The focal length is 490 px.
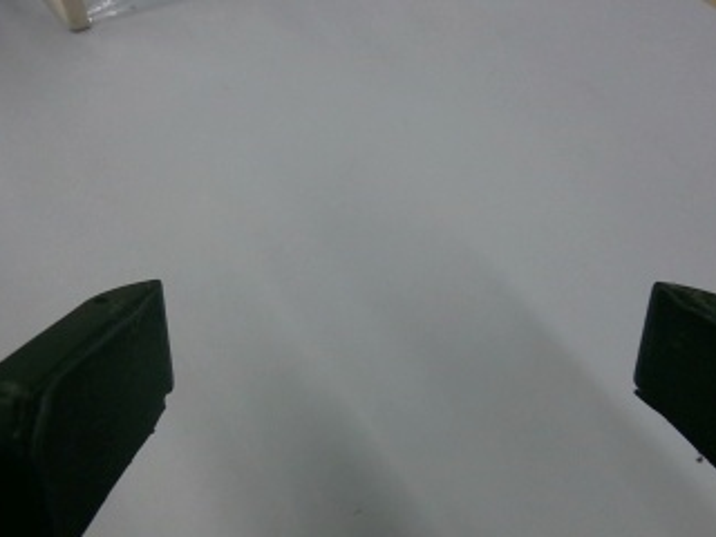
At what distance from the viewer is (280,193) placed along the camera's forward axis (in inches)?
8.34

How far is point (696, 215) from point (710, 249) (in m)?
0.018

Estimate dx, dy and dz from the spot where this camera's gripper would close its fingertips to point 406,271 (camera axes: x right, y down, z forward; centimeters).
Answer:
(1.0, -0.5, 8.5)

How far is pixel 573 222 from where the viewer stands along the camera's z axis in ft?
0.708

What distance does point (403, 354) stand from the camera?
17.9 cm

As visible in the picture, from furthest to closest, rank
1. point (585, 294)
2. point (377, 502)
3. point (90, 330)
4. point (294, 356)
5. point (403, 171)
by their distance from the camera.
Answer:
point (403, 171), point (585, 294), point (294, 356), point (377, 502), point (90, 330)

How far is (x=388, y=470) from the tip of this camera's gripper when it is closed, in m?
0.077

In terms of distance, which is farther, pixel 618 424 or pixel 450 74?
pixel 450 74

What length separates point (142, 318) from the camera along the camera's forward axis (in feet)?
0.250

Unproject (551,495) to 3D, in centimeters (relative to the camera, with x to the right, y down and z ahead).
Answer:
(6.4, 7.5, 15.9)

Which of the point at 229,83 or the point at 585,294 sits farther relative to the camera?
the point at 229,83

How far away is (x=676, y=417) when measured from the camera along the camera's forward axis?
0.081 m

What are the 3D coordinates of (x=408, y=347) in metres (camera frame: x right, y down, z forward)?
(0.019, 0.030, 0.181)

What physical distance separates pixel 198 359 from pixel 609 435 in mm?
148

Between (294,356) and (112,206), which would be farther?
(112,206)

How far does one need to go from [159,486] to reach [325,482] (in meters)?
0.052

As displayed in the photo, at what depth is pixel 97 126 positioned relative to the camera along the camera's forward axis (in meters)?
0.223

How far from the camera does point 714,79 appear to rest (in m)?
0.275

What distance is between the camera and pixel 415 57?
0.866 feet

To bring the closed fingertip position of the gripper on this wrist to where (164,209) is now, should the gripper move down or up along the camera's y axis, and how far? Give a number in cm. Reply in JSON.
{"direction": "up", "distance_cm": 3.1}

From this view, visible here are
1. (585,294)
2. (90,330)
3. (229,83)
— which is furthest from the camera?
(229,83)

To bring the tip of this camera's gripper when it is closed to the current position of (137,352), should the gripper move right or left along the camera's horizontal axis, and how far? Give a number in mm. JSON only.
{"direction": "left", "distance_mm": 44}

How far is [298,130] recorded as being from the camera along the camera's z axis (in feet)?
0.758

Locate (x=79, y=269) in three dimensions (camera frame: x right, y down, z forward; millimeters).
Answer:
(-107, 0, 187)

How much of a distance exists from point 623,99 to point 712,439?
23.7 cm

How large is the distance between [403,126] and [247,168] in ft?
0.258
